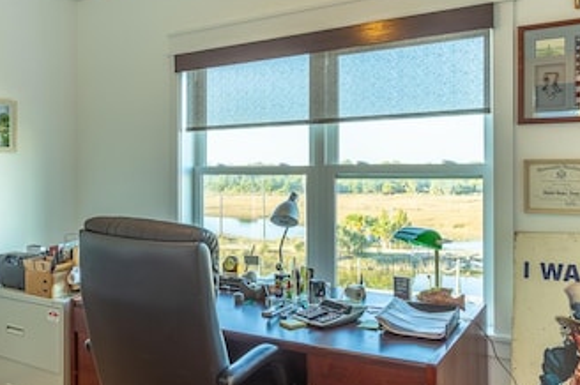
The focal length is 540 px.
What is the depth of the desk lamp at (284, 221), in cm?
250.8
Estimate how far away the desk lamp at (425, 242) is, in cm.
214.3
